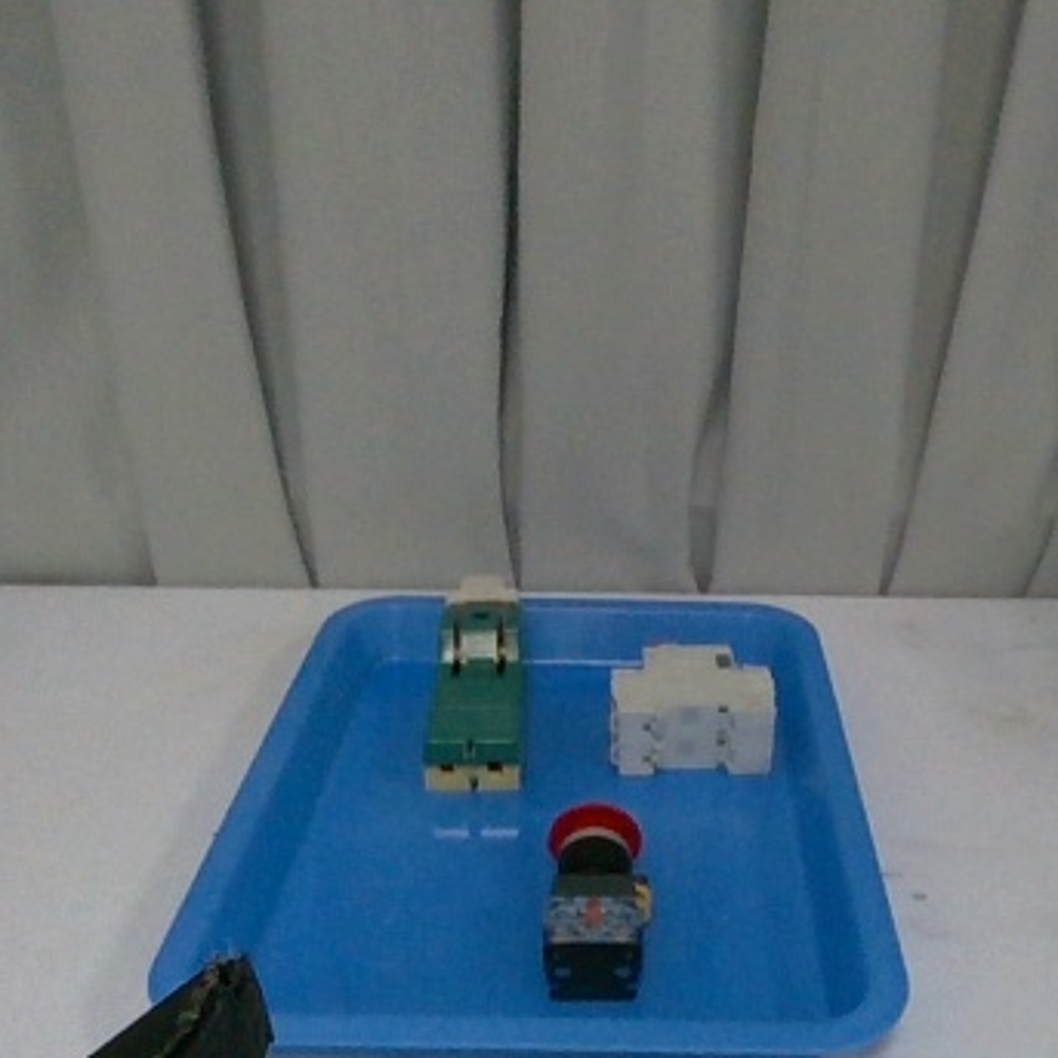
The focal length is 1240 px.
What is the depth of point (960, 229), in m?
0.640
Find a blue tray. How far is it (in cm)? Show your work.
Pixel: (380, 899)
Endpoints: (223, 820), (867, 832)
Apparent span = √((867 − 223)² + (832 − 820)²) = 644 px
Real span ≈ 26.9 cm
Depth = focal length × real span ÷ apparent span = 1240 × 26.9 ÷ 644 = 51.8 cm
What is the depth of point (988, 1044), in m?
0.451
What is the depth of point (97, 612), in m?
0.748
